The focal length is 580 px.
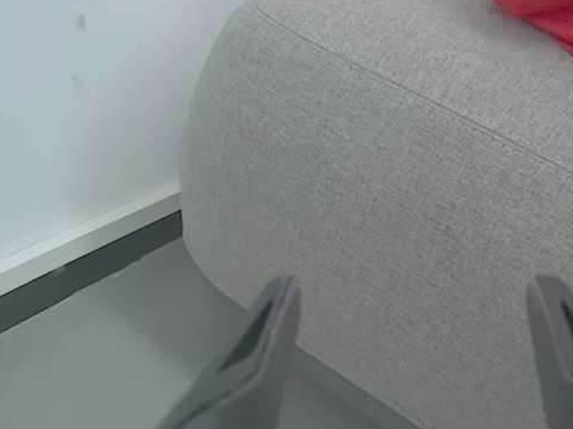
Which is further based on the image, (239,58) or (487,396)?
(239,58)

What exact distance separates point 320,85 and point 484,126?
0.102 m

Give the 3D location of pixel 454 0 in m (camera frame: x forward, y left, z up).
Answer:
(0.374, -0.111, 0.142)

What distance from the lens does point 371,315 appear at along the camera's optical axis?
0.361 meters

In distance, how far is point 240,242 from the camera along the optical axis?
0.416 meters

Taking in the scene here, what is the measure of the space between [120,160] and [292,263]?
0.233 meters

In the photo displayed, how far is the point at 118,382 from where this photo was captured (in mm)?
516

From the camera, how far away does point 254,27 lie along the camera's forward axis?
1.247ft

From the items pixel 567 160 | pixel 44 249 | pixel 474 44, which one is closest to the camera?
pixel 567 160

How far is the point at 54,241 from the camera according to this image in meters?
0.532

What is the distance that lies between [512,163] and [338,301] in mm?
147

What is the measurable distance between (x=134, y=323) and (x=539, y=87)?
423 mm

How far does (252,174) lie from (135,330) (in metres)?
0.250

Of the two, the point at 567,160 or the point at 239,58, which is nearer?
the point at 567,160

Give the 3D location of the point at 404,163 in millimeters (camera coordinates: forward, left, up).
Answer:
(322, -67, 29)

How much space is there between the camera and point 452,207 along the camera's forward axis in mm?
308

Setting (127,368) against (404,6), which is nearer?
(404,6)

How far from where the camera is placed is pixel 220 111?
39.4 centimetres

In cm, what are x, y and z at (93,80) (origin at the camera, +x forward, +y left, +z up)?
(49.3, 14.6, 10.3)

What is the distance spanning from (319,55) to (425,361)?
0.653 ft

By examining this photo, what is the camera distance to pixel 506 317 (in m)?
0.299

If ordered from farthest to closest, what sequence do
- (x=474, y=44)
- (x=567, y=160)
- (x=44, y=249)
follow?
1. (x=44, y=249)
2. (x=474, y=44)
3. (x=567, y=160)

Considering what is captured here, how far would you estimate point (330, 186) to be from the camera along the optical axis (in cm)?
35.2
